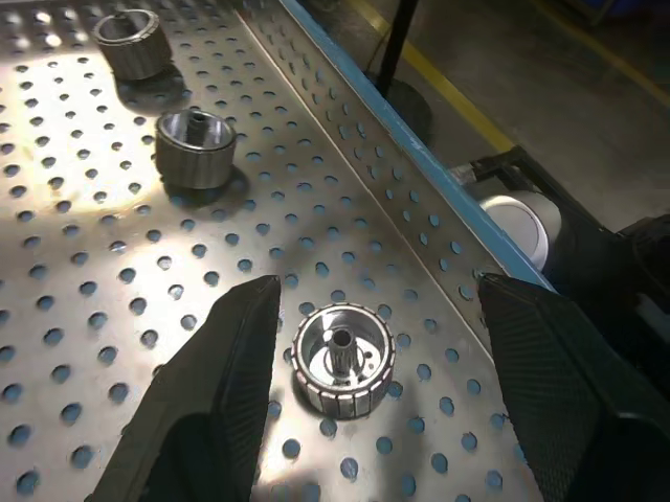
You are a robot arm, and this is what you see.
Need depth of the spot at pixel column 271, row 436 from the camera.
a: 136 millimetres
b: 31 millimetres
c: 65 millimetres
a: 136 millimetres
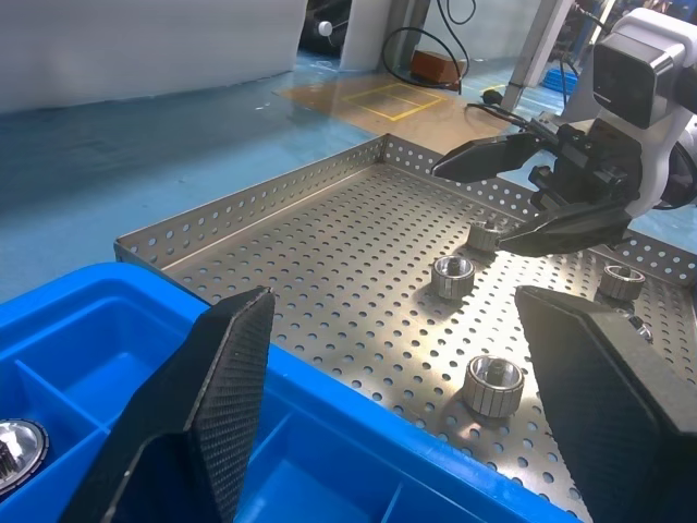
Need depth of the spot at pixel column 388, row 446 from the camera.
a: 268 millimetres
b: 169 millimetres
b: 169 millimetres
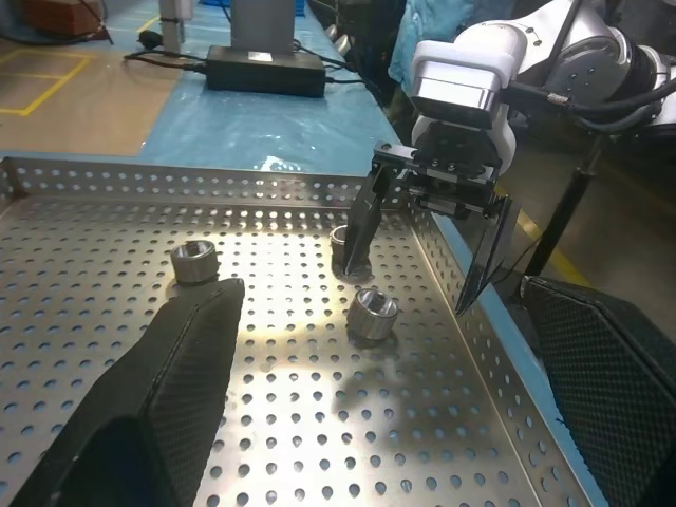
Need depth of the spot at pixel column 303, row 101 from the camera.
a: 346 millimetres
b: 669 millimetres
b: 669 millimetres
